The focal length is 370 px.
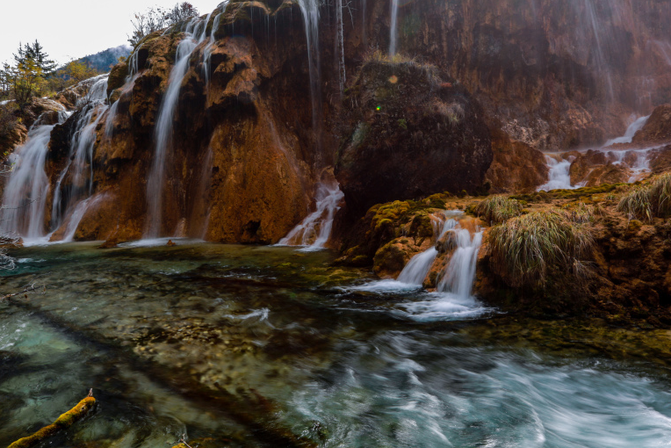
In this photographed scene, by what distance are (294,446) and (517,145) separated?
14.5m

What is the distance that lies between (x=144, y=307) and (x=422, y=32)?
17066 mm

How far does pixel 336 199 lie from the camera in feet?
49.2

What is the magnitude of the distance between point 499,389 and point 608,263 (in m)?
3.38

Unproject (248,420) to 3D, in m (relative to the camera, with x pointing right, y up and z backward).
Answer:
(-0.74, -1.65, -3.15)

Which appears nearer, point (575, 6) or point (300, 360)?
point (300, 360)

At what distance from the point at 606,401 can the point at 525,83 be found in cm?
1685

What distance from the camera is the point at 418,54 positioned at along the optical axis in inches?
677

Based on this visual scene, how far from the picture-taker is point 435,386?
3.92m

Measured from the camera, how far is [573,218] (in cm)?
636

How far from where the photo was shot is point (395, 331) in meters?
5.23

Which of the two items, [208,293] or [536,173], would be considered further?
[536,173]

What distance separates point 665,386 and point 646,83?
19.0 m

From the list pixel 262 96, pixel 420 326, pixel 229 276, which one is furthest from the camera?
pixel 262 96

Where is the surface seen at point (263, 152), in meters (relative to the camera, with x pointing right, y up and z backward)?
(-3.10, 3.12, -15.61)

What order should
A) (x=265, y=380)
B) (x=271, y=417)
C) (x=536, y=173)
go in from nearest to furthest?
(x=271, y=417) → (x=265, y=380) → (x=536, y=173)

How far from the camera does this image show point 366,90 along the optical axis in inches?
443

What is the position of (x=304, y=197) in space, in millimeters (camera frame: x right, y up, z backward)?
(-1359, 1196, -15733)

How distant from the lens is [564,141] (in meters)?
16.0

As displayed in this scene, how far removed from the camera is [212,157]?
15.8 meters

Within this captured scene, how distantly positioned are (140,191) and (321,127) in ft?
29.7

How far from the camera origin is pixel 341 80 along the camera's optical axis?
17427 mm
